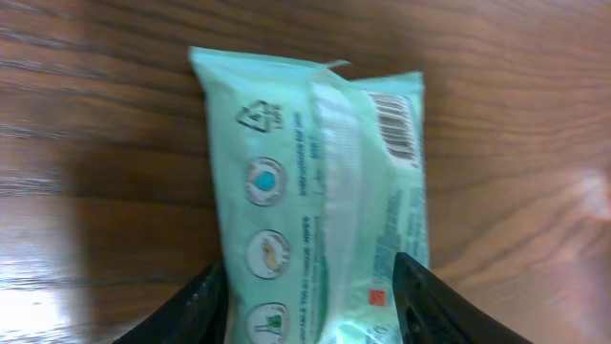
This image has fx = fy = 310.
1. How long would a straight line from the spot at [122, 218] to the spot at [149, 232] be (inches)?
0.3 in
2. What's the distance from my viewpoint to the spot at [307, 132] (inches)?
3.3 in
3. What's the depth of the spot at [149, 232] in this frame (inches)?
3.7 in
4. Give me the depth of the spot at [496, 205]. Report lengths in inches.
7.0 in
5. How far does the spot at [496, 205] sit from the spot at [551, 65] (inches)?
3.9 in
